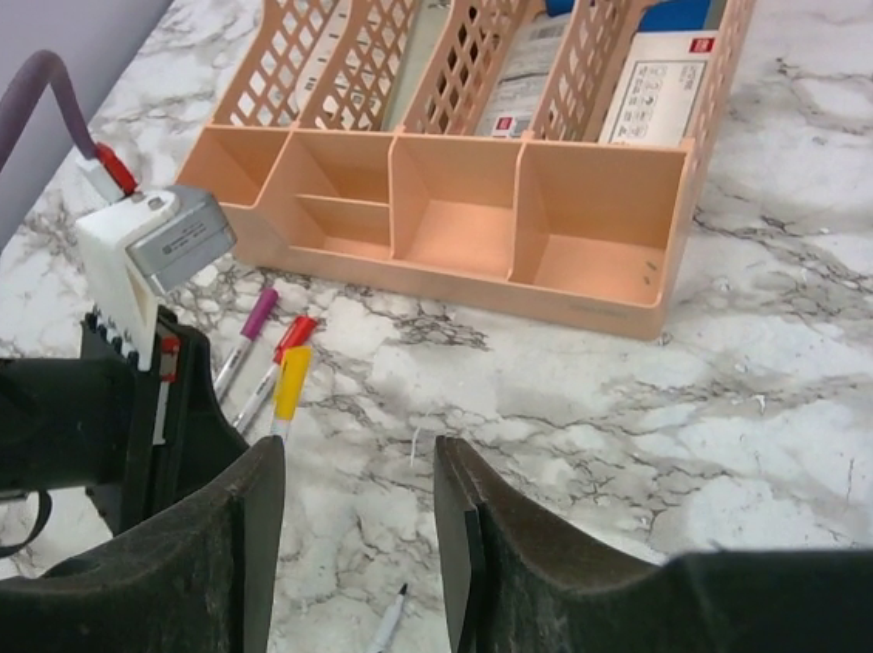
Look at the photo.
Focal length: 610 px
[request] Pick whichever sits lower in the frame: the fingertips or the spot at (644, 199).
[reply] the fingertips
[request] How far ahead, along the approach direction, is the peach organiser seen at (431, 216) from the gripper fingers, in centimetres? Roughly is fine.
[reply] roughly 26 cm
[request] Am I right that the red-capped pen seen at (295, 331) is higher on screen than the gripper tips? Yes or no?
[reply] yes
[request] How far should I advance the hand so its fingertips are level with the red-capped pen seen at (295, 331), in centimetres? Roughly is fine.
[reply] roughly 22 cm
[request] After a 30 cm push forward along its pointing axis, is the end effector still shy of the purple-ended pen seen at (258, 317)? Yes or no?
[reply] no
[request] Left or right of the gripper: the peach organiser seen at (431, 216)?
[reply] right
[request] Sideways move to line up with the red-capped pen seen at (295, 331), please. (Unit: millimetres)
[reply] 55 mm to the left
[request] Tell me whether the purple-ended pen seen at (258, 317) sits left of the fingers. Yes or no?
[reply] yes
